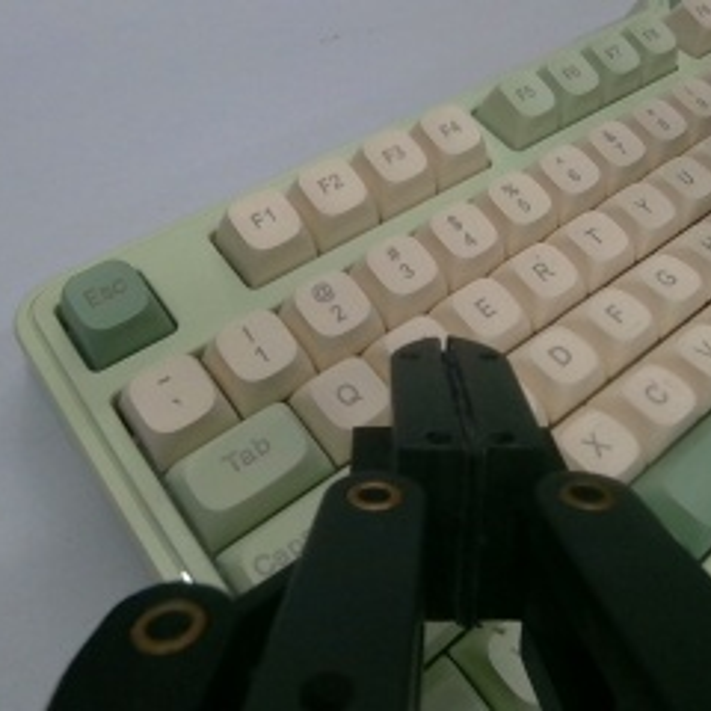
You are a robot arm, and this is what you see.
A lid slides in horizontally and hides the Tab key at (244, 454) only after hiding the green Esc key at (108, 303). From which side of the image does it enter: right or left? left
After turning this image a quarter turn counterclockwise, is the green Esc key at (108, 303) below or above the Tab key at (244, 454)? below
